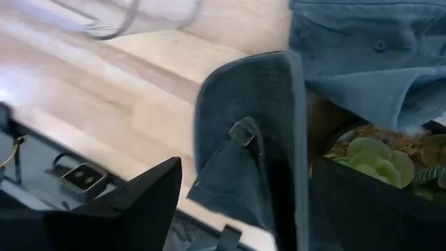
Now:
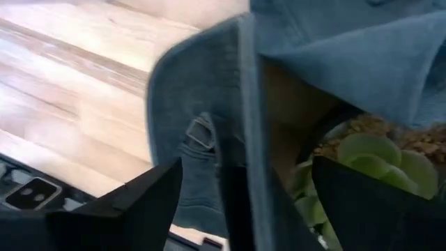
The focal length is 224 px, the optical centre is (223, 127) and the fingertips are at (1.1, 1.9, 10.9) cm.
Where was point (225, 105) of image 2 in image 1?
[260, 113]
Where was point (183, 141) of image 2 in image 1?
[225, 139]
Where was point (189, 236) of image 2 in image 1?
[212, 223]
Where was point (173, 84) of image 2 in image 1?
[220, 93]
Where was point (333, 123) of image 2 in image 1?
[345, 129]
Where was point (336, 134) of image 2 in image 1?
[347, 138]
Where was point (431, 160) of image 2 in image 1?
[411, 159]
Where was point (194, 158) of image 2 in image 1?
[231, 153]
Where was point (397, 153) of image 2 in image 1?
[389, 152]
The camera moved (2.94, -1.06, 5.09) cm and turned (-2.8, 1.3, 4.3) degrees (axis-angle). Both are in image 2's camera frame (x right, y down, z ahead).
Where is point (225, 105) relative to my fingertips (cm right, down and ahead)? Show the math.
In image 1: (260, 113)
Lens distortion: small
Without the rotation = (260, 113) rotated by (2.8, -1.3, -4.3) degrees = (253, 99)
Shift in x = 253 - 225 = 28 px
Pixels from centre = 253 - 223 = 30 px
Depth = (focal length * move right - pixels from centre * move ahead) / shift = (224 * 2.94 - 30 * 5.09) / 28 = (658.56 - 152.7) / 28 = 505.86 / 28 = 18.1 cm
Right of the camera = (x - centre x) * depth / focal length = (225 - 223) * 18.1 / 224 = 0.2 cm
Down from the camera = (y - centre y) * depth / focal length = (105 - 127) * 18.1 / 224 = -1.8 cm
From the fingertips = (right, down, depth) - fingertips = (0.2, -1.8, 18.1) - (1.1, 1.9, 10.9) = (-0.9, -3.7, 7.2) cm
Would the fingertips close on that exact spot? no
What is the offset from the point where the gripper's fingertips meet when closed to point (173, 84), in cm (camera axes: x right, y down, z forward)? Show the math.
In image 1: (220, 93)
Lens distortion: small
Without the rotation = (220, 93) rotated by (2.8, -1.3, -4.3) degrees = (212, 82)
Shift in x = 212 - 173 = 39 px
Pixels from centre = 212 - 223 = -11 px
Depth = (focal length * move right - pixels from centre * move ahead) / shift = (224 * 2.94 - (-11) * 5.09) / 39 = (658.56 - (-55.99)) / 39 = 714.55 / 39 = 18.3 cm
Right of the camera = (x - centre x) * depth / focal length = (173 - 223) * 18.3 / 224 = -4.1 cm
Down from the camera = (y - centre y) * depth / focal length = (84 - 127) * 18.3 / 224 = -3.5 cm
From the fingertips = (right, down, depth) - fingertips = (-4.1, -3.5, 18.3) - (1.1, 1.9, 10.9) = (-5.2, -5.4, 7.4) cm
Would the fingertips close on that exact spot? no
